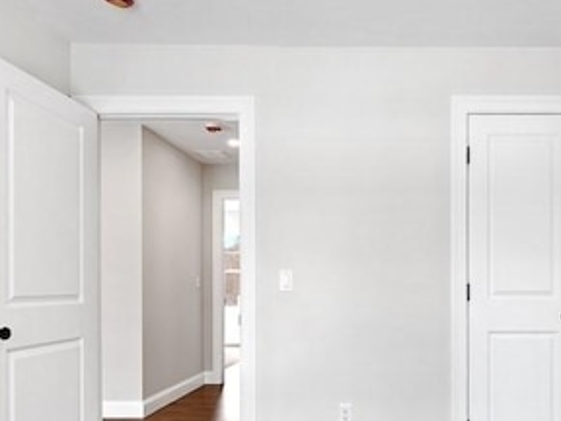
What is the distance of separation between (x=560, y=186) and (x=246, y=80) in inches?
71.5

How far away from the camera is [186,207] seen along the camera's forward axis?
6.36 metres

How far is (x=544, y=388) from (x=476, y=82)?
1.73 metres

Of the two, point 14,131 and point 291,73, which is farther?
point 291,73

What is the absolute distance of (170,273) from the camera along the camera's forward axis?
592 cm

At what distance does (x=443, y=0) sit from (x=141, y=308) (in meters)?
3.62

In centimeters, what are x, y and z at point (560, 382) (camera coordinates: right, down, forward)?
(152, 94, 289)

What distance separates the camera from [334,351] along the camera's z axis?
317 cm

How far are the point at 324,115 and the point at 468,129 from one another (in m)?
0.80

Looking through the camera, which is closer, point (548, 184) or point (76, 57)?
point (548, 184)

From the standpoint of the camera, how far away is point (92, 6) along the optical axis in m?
3.14

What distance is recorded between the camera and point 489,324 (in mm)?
3008

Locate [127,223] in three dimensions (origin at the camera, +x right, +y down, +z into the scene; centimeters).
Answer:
(-124, 14, 536)

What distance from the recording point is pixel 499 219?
3.06 m

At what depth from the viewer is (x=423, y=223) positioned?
3150 millimetres

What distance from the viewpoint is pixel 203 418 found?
193 inches

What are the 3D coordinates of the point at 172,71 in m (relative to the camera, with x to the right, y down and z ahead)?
(-0.55, -0.73, 3.49)

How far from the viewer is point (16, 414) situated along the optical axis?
2.70m

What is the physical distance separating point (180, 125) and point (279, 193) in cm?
220

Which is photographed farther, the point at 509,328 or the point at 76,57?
the point at 76,57

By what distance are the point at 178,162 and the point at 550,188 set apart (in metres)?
4.01
